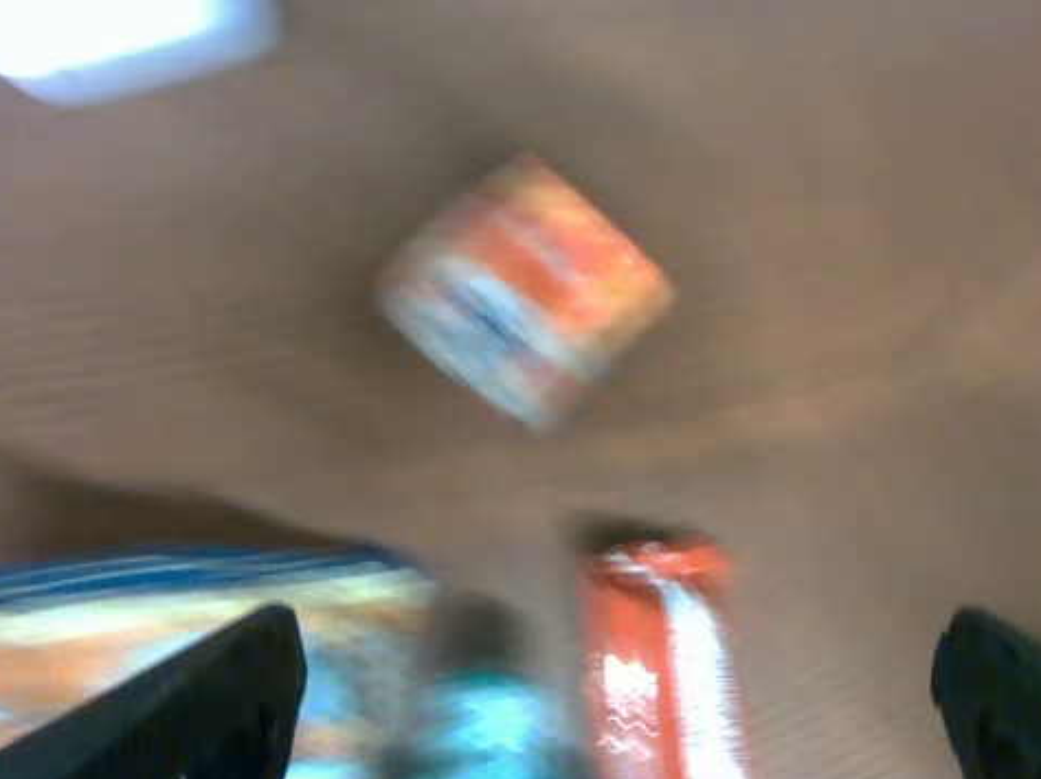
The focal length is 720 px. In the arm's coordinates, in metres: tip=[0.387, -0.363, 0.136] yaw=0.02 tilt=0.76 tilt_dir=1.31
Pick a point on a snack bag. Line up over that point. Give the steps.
Snack bag: pixel (519, 292)
Spot straight below the gripper: (495, 614)
Gap right in the image ≈ -0.002 m
Gap up in the image ≈ 0.092 m
Image right, in the arm's axes = (cos(yaw), sin(yaw)) = (cos(0.02), sin(0.02)) = (1.000, 0.020)
Image up, in the arm's axes = (-sin(yaw), cos(yaw)) = (-0.020, 1.000)
Move = gap right × image right + gap up × image up = -0.002 × (1.000, 0.020) + 0.092 × (-0.020, 1.000) = (-0.004, 0.092) m
Target = tip + move = (0.387, -0.363) + (-0.004, 0.092) = (0.383, -0.271) m
Distance to move = √((-0.004)² + 0.092²) = 0.092 m
Lined up already (within 0.02 m)? 0.092 ≥ 0.02, so no
